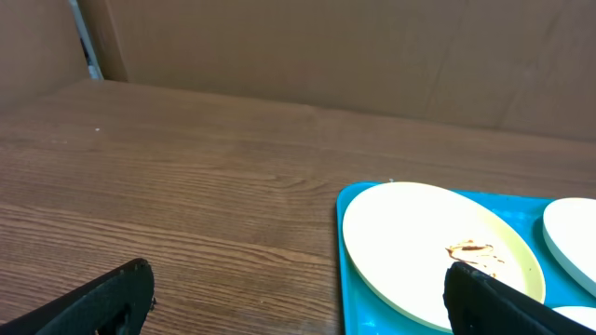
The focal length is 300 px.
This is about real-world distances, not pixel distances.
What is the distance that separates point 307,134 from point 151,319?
1.150ft

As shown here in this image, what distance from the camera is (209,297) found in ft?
0.843

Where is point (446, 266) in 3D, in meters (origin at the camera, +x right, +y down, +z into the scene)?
(0.145, 0.097, 0.296)

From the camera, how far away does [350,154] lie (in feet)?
1.528

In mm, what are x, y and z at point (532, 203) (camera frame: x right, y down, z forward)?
(296, 44, 380)

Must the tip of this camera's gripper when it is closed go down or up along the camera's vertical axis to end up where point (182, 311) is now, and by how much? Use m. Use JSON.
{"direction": "down", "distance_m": 0.083}

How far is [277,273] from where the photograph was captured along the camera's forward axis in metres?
0.282

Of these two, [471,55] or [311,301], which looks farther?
[471,55]

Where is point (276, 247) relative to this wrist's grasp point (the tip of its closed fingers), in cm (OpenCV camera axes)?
(-2.2, 4.6, 21.3)

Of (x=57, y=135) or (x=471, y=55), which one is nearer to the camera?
(x=57, y=135)

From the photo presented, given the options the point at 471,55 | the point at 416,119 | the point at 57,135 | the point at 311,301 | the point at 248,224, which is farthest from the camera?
the point at 416,119

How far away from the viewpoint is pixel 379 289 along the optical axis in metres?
0.255

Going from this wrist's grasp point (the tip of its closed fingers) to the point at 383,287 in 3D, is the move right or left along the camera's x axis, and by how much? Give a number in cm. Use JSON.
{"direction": "right", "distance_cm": 7.5}

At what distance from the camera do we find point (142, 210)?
335 millimetres

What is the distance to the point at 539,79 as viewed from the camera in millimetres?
524

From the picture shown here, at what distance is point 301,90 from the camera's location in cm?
61.0

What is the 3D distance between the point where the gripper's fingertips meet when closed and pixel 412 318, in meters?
0.194

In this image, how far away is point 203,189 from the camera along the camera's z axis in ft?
1.224

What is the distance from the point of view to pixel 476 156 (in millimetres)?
489

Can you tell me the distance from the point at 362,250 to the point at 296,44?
414 millimetres

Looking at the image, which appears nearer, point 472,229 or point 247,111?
point 472,229

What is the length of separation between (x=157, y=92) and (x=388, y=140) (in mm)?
460

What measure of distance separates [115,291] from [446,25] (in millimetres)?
578

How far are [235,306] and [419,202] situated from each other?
0.235 metres

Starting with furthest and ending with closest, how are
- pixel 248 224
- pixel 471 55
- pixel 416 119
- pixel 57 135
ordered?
pixel 416 119 > pixel 471 55 > pixel 57 135 > pixel 248 224

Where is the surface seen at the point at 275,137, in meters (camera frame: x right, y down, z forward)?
(-0.039, -0.051, 0.492)

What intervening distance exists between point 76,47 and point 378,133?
0.650 m
